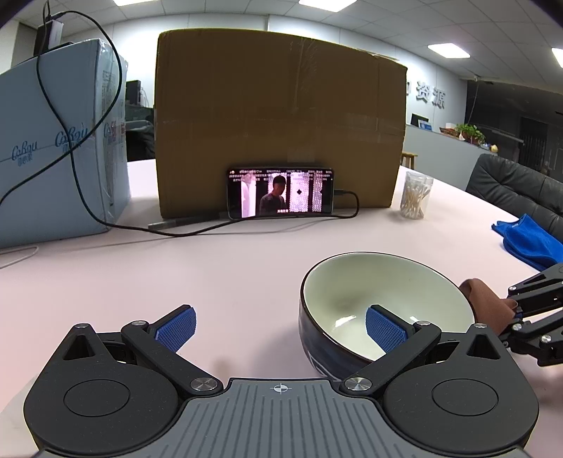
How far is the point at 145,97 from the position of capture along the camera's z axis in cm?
292.5

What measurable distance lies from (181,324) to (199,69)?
0.330 meters

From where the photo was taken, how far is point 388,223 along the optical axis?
414mm

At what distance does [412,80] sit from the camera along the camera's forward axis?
386.6 centimetres

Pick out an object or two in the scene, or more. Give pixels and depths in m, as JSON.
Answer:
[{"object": "pink table", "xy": [212, 274], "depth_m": 0.256}]

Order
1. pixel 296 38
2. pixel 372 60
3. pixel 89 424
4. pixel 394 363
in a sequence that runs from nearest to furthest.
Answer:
1. pixel 89 424
2. pixel 394 363
3. pixel 296 38
4. pixel 372 60

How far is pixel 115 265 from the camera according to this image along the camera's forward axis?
0.835ft

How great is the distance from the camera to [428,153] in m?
2.858

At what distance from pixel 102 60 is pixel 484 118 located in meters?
6.293

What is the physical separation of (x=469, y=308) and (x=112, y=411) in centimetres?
17.6

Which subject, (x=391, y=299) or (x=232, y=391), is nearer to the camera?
(x=232, y=391)

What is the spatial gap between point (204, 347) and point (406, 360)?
0.482ft

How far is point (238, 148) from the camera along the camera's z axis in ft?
1.165

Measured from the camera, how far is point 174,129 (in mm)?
315

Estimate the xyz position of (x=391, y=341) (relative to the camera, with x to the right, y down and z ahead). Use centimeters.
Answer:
(4.8, 4.3, 10.2)

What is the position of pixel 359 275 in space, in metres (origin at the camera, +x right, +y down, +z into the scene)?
(0.059, 0.024, 0.191)

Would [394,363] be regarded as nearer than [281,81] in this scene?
Yes

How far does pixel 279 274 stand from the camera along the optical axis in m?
0.265
